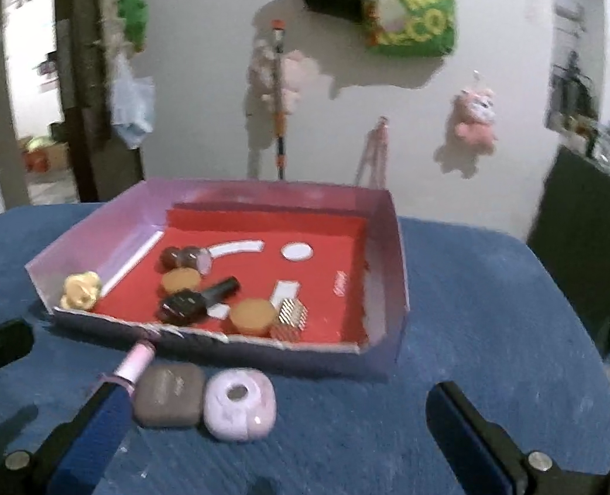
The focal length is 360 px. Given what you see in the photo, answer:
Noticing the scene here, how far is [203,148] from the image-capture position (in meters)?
1.47

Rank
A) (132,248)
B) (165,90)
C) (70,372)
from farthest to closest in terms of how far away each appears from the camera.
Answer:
(165,90) → (132,248) → (70,372)

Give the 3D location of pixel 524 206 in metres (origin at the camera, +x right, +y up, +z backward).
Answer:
(0.963, 0.198, -1.355)

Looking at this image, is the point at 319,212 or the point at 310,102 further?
the point at 310,102

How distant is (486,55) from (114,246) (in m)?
1.39

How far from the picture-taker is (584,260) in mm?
996

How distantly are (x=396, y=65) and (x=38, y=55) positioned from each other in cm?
445.8

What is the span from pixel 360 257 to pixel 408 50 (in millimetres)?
1019

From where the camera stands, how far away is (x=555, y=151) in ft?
3.98

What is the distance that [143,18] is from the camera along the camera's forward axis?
3.162 ft

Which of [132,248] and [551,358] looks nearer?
[551,358]

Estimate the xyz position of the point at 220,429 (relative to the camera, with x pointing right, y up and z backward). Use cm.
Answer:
(-4.9, -10.7, -18.9)

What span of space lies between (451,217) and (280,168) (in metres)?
0.75

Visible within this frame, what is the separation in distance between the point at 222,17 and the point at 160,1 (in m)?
0.29

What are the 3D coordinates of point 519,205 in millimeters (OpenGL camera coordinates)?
(934, 203, -1356)

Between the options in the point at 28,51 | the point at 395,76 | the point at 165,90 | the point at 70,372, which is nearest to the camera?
the point at 70,372

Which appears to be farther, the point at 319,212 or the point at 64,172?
the point at 64,172

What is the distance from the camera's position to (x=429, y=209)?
4.734 feet

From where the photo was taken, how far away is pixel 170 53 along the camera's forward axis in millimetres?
1267

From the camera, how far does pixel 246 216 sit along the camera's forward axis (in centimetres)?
42.7

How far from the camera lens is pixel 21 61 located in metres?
3.07

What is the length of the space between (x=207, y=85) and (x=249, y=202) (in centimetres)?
113.8

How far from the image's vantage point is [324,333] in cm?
28.5
